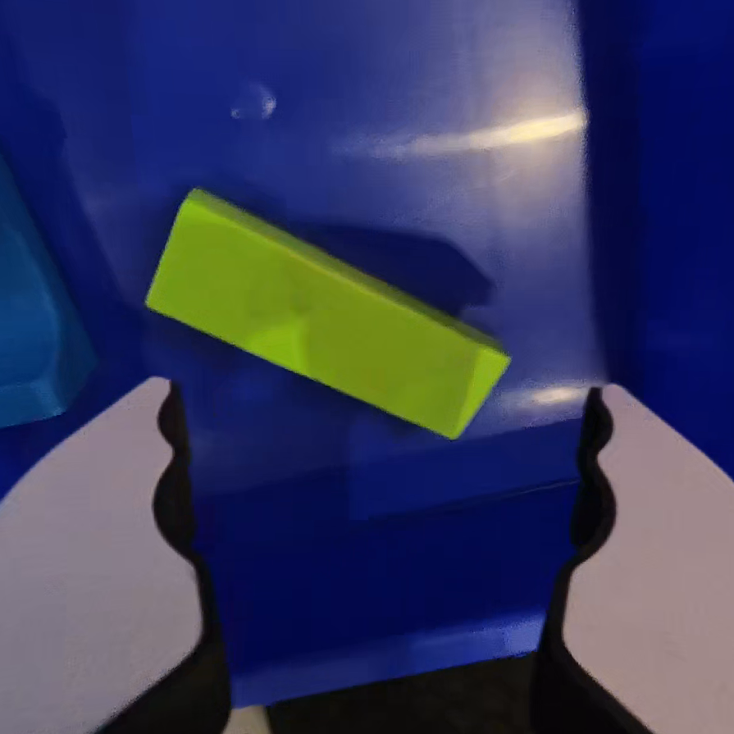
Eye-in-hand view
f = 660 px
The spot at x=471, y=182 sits 0.173 m from the camera.
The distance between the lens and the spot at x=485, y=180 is 0.173 m.
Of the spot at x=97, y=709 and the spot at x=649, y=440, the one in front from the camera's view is the spot at x=97, y=709.
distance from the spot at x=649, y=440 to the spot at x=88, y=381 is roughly 0.152 m
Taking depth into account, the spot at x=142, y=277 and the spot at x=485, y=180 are 0.093 m apart.
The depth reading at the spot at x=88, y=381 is 0.192 m.
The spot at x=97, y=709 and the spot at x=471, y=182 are 0.146 m apart.
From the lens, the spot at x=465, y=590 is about 0.187 m away.
